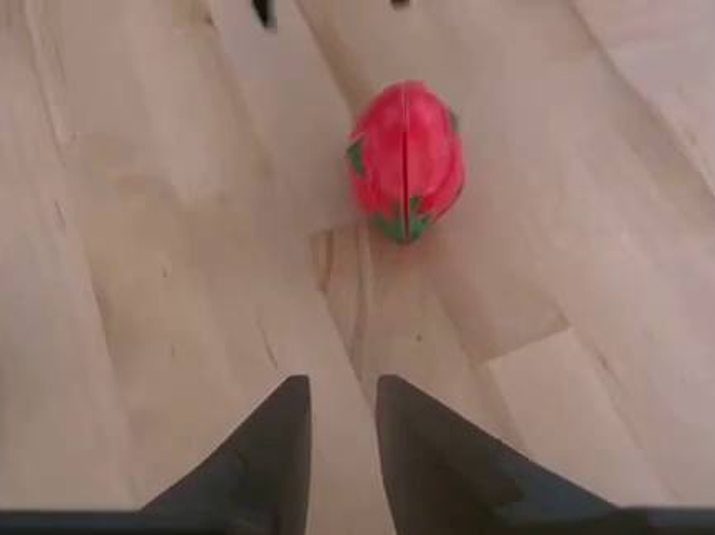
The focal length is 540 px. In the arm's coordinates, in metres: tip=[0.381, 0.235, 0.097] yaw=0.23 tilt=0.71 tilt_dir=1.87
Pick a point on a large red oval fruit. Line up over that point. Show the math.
Large red oval fruit: pixel (405, 141)
Going straight down, the gripper lands at: (342, 443)
Gap right in the picture: about 0.026 m
Gap up in the picture: about 0.107 m
Picture right, in the arm's axes = (cos(yaw), sin(yaw)) = (cos(0.23), sin(0.23)) = (0.974, 0.228)
Picture up, in the arm's axes = (-sin(yaw), cos(yaw)) = (-0.228, 0.974)
Move = gap right * picture right + gap up * picture up = 0.026 * (0.974, 0.228) + 0.107 * (-0.228, 0.974) = (0.001, 0.110) m
New position = tip + move = (0.381, 0.235) + (0.001, 0.110) = (0.382, 0.345) m
Length of the move = sqrt(0.001^2 + 0.110^2) = 0.110 m
Lined up to begin with (within 0.02 m)? 0.110 >= 0.02, so no
